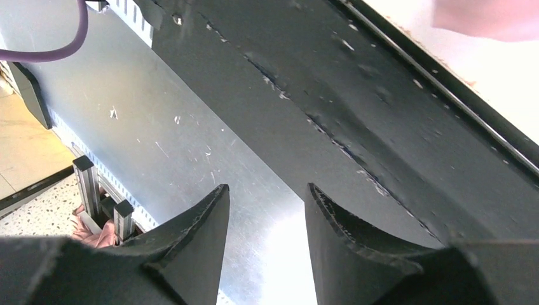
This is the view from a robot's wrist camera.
Q: Left or right: where is the pink cloth seen at 502,20 relative to the jaws?
A: Right
Q: What's the approach-axis offset to the pink cloth seen at 502,20 from the fingertips (centimeters)?
A: 2.9 cm
